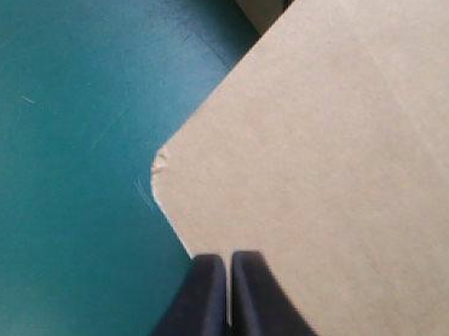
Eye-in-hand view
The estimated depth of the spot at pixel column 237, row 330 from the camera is 3.9 inches.
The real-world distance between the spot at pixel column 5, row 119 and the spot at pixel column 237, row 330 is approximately 10.1 inches.
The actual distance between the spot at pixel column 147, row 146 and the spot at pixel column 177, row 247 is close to 2.2 inches.
